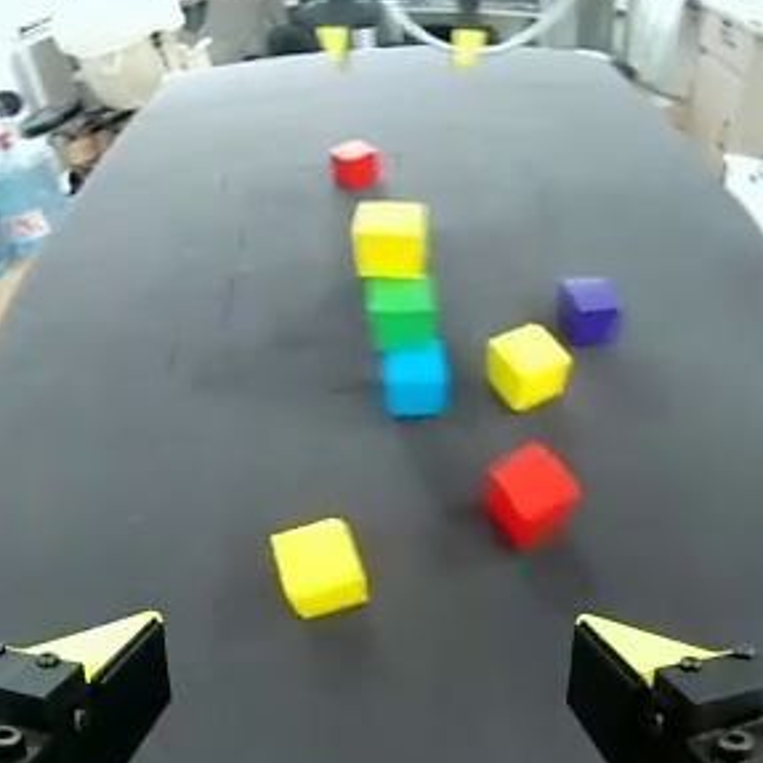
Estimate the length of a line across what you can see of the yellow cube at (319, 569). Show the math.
Physical span ≈ 3.4 cm
Opposite edges: (281, 580), (360, 558)
Span in the image = √((360 - 281)² + (580 - 558)²) = 82 px
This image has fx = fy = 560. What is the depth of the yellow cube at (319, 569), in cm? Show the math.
Depth = focal length · physical span / span in the image = 560 · 3.4 / 82 = 23.2 cm
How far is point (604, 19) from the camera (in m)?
2.149
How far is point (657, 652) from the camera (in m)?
0.082
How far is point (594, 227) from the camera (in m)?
0.407
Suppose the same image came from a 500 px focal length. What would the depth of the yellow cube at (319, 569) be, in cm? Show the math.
Depth = focal length · physical span / span in the image = 500 · 3.4 / 82 = 20.7 cm
